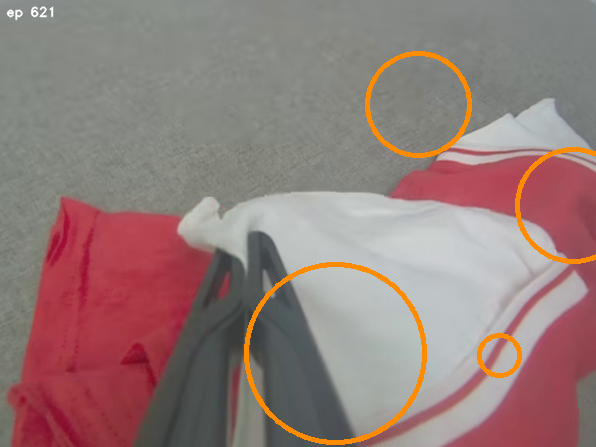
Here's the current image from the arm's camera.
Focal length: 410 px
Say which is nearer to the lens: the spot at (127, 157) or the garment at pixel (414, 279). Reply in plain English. The garment at pixel (414, 279) is nearer the lens.
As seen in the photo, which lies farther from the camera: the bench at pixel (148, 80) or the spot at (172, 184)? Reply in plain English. Probably the bench at pixel (148, 80).
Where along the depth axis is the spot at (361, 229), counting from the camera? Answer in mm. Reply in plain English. Close to 156 mm.
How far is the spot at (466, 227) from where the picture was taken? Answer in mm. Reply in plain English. It's about 170 mm away.
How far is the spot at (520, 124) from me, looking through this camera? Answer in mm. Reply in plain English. 273 mm or so.
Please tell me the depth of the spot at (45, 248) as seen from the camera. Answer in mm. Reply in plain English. I'd estimate 171 mm.
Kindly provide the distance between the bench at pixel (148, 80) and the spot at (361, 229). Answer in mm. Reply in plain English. ~166 mm
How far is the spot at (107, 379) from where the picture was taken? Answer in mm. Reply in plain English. It's 141 mm away.
